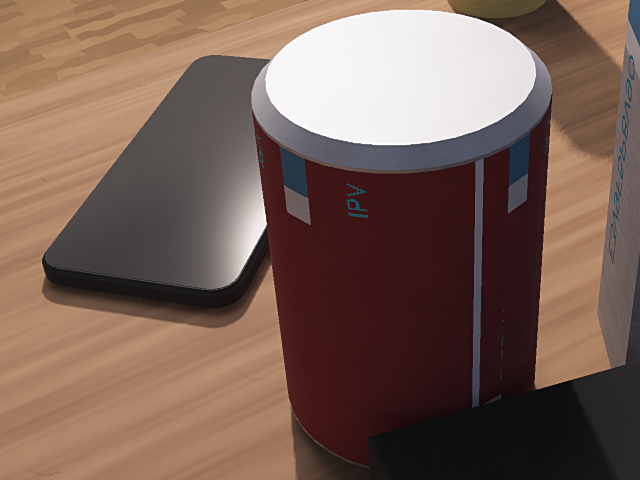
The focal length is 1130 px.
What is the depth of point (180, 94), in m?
0.478
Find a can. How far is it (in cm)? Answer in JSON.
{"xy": [403, 218], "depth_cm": 25.8}
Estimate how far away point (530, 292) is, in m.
0.294
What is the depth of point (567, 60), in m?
0.494
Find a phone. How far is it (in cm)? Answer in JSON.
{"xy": [177, 199], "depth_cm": 41.7}
